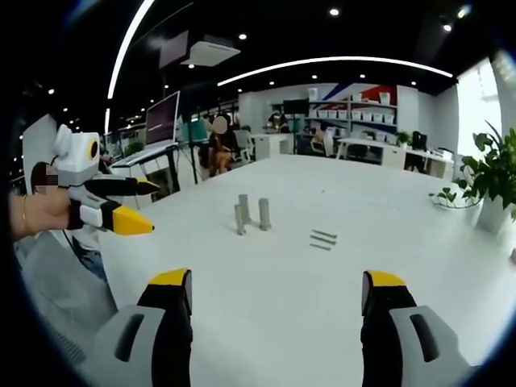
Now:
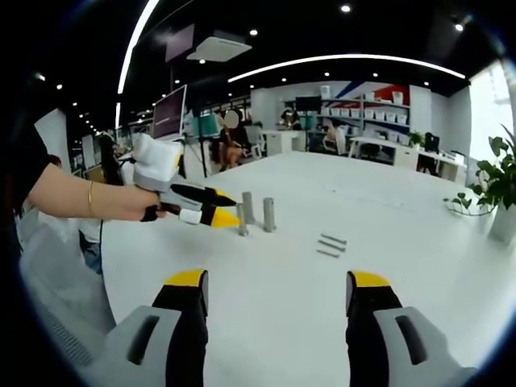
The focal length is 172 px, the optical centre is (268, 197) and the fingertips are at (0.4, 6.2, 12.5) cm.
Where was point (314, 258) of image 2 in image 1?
[307, 253]
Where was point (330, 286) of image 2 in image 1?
[323, 280]
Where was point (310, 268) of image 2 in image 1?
[305, 261]
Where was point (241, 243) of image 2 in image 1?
[239, 241]
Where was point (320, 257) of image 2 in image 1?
[312, 251]
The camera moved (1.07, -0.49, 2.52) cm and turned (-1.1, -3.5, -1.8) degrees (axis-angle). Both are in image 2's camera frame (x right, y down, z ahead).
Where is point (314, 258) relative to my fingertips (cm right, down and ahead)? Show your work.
Match in image 1: (307, 253)
Lens distortion: small
With the camera's turn undone = (307, 253) rotated by (1.1, 3.5, 1.8) degrees = (316, 252)
Parallax in y = 252 - 258 = -6 px, too small to triangulate
Depth ≈ 25.0 cm
Right of the camera ≈ 7.3 cm
Down from the camera ≈ 9.6 cm
Offset = (right, down, depth) - fingertips = (7.3, 9.6, 25.0) - (0.4, 6.2, 12.5) = (6.9, 3.4, 12.5) cm
If I closed now, would that point be between the fingertips? no
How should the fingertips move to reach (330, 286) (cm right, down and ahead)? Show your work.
Match in image 1: (323, 280)
Lens distortion: too large to triangulate
Depth ≈ 19.6 cm
Right of the camera ≈ 8.4 cm
Down from the camera ≈ 12.0 cm
Offset = (right, down, depth) - fingertips = (8.4, 12.0, 19.6) - (0.4, 6.2, 12.5) = (8.0, 5.8, 7.1) cm
If I closed now, would that point be between the fingertips? no
